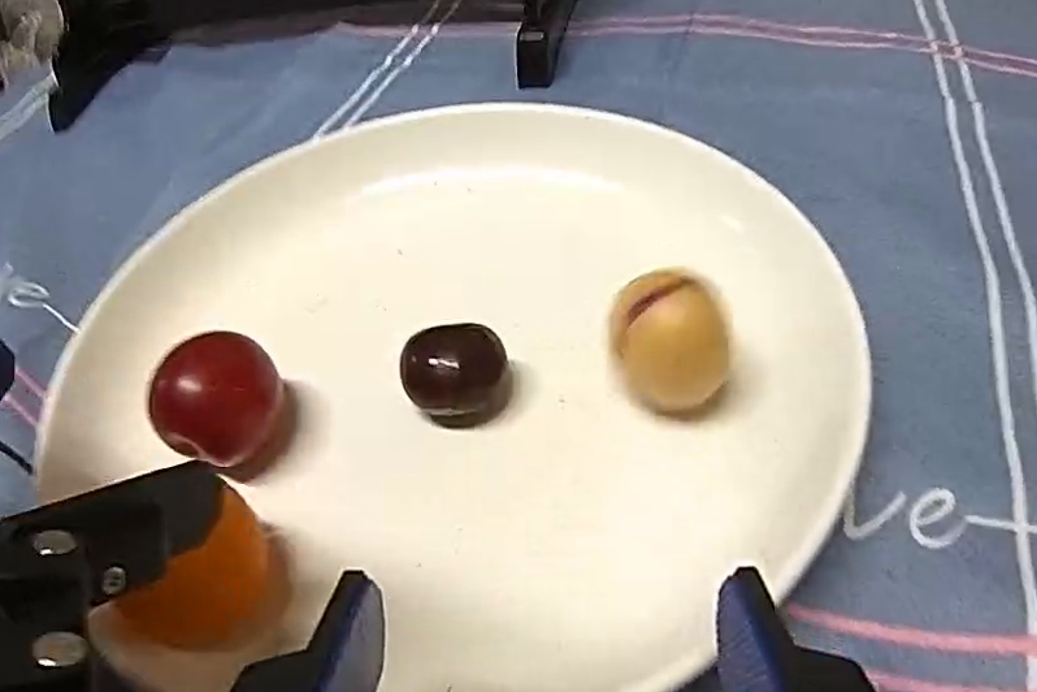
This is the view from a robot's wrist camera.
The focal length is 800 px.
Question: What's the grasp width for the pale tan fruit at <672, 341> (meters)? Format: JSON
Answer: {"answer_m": 0.034}

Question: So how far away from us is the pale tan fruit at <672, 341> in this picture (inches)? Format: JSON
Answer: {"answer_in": 8.4}

